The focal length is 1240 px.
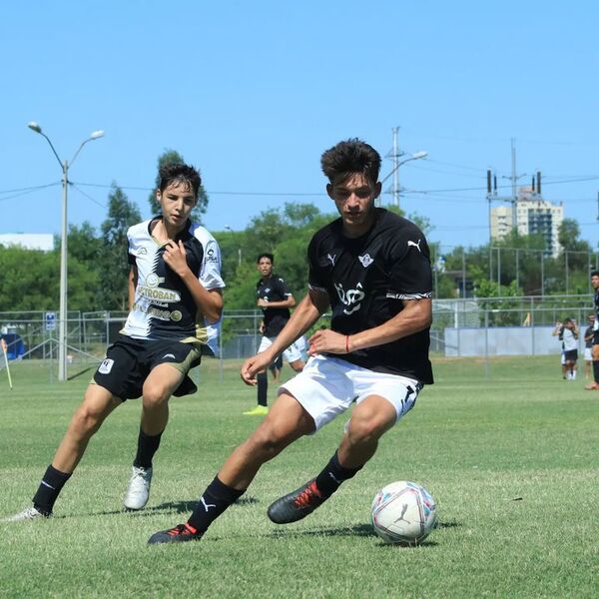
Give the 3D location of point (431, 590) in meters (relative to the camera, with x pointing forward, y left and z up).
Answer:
(5.08, -0.54, -1.20)

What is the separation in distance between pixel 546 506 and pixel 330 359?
80.3 inches

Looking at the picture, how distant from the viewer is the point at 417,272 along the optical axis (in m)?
6.38

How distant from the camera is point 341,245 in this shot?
21.3ft

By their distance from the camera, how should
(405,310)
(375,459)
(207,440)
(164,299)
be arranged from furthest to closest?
(207,440) → (375,459) → (164,299) → (405,310)

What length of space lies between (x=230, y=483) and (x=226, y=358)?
1991 inches

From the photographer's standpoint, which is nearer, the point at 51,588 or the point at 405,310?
the point at 51,588

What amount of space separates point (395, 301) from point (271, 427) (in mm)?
923

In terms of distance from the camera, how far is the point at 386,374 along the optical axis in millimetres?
6480

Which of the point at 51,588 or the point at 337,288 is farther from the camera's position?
the point at 337,288

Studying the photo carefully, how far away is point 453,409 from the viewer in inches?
774

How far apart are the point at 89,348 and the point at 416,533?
46.2m

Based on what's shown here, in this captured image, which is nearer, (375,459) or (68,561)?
(68,561)

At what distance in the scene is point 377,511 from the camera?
248 inches

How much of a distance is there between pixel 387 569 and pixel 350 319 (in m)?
1.49

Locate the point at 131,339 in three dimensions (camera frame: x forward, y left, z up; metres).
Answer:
(8.17, 1.11, -0.27)

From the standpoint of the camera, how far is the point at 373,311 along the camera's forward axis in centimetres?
649

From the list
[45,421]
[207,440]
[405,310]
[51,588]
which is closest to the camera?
[51,588]

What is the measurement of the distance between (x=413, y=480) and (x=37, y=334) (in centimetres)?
4588

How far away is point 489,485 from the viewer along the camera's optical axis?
29.8ft

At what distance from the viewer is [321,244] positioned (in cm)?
657

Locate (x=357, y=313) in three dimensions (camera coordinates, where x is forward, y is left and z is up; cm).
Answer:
(652, -31, -8)

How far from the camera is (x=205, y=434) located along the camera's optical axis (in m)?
15.1
